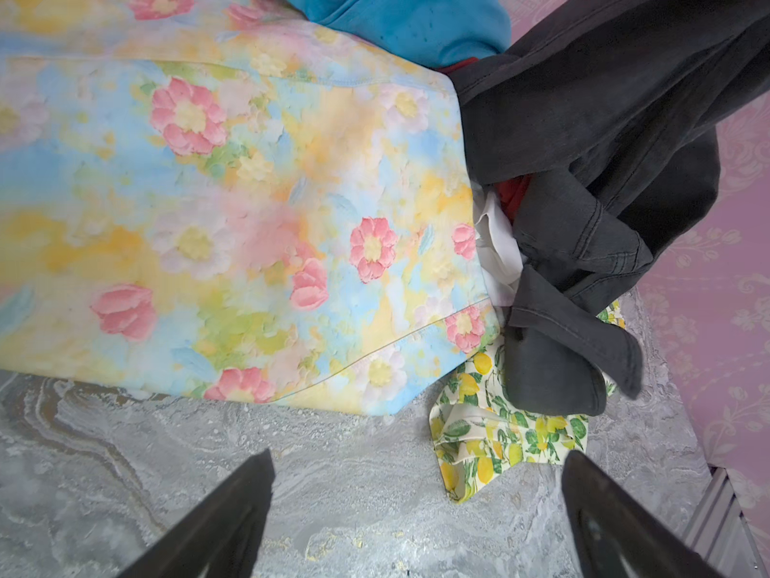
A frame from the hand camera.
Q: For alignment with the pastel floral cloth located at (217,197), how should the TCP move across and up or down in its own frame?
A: Left: 13.6 centimetres, up: 3.7 centimetres.
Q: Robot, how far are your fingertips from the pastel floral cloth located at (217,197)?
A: Roughly 21.8 centimetres.
